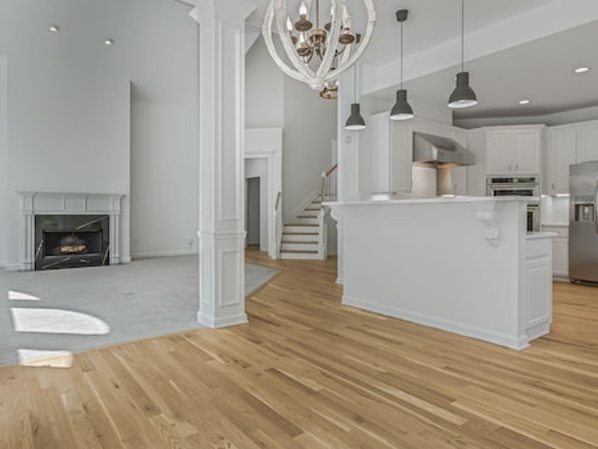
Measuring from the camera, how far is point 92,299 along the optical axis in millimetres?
4565

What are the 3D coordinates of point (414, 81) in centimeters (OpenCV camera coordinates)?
(149, -186, 528)

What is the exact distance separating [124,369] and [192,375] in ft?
1.58

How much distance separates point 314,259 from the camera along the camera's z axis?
347 inches

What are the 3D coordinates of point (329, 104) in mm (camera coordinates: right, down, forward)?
(774, -3172, 10507)

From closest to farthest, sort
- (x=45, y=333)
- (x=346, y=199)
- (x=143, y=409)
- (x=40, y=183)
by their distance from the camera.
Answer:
(x=143, y=409), (x=45, y=333), (x=346, y=199), (x=40, y=183)

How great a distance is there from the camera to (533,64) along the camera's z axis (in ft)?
15.8

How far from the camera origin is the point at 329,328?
3.69 m

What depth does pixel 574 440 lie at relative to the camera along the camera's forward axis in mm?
2005

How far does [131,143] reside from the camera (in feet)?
27.1

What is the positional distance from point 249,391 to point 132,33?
23.3ft

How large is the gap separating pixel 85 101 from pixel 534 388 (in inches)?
312

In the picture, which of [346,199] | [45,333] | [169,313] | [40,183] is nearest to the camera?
[45,333]

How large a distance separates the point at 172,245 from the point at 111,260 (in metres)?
1.57

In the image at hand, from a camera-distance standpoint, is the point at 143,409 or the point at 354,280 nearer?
the point at 143,409

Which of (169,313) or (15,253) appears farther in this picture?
(15,253)

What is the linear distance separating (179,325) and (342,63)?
264cm

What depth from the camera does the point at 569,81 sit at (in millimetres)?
5563

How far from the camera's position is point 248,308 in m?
4.34

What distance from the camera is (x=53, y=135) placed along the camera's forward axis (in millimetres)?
6886

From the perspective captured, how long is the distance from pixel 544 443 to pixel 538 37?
12.3 ft

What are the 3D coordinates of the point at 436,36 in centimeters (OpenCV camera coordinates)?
(156, -217, 469)

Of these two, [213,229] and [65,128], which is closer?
[213,229]
